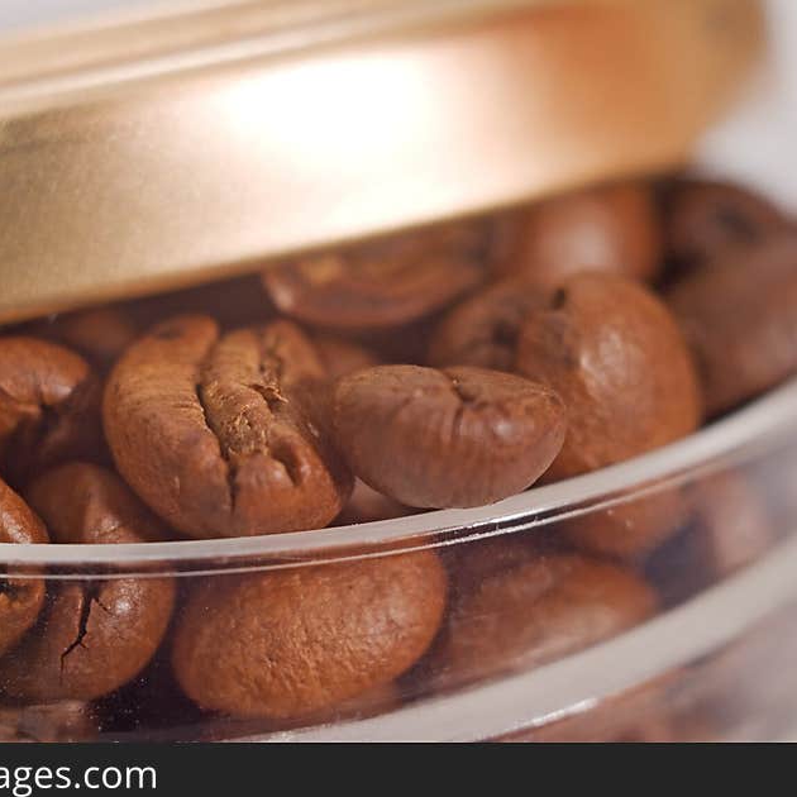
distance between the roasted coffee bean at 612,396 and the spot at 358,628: 1.4cm.
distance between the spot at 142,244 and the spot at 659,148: 2.5cm.
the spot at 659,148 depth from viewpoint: 8.2cm.
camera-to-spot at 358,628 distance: 6.8cm.
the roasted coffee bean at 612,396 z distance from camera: 7.2cm.
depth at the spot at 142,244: 7.3cm.
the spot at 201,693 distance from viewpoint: 6.9cm.
